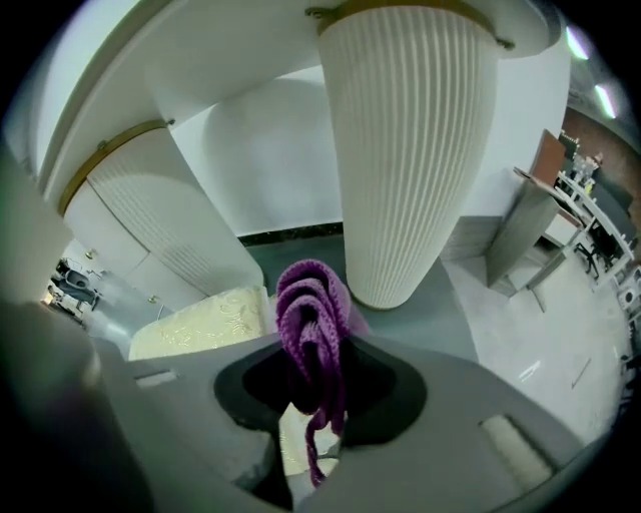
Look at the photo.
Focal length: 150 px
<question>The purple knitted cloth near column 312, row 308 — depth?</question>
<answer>74 millimetres</answer>
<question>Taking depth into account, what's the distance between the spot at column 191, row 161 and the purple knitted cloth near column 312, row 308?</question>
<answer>834 millimetres</answer>
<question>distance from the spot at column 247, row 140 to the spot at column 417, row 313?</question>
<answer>936 millimetres</answer>
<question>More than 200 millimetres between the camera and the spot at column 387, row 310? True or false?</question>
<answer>true</answer>
